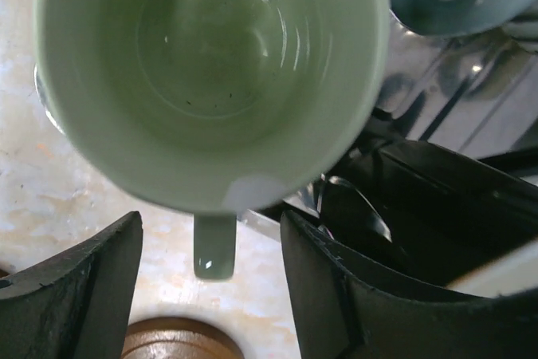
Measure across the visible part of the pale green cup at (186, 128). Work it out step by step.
Real size ≈ 7.8 cm
Endpoints: (62, 128), (360, 128)
Size in the image = 360 − 62 = 298 px
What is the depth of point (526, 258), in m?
0.078
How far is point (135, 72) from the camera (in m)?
0.151
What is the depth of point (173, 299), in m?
0.226
